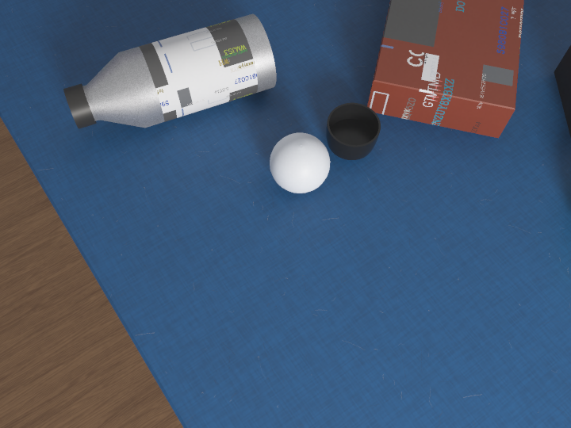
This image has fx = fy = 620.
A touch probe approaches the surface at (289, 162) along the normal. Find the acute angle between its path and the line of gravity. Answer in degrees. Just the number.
36
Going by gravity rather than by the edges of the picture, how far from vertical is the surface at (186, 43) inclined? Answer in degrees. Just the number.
83
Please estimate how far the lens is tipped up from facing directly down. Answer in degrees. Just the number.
27
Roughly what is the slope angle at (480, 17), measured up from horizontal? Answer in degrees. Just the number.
0
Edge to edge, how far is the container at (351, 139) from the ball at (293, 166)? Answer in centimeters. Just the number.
1.2
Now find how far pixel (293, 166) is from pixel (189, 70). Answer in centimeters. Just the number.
10.2
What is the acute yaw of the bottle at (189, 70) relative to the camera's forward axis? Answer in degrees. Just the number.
64
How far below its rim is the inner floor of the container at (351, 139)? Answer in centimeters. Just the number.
1.7
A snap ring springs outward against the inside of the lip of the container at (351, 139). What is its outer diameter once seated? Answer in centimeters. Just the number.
3.7
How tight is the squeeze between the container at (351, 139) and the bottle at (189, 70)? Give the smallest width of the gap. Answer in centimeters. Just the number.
4.8
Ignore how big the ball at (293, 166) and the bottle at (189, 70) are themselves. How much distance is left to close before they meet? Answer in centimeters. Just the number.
5.0
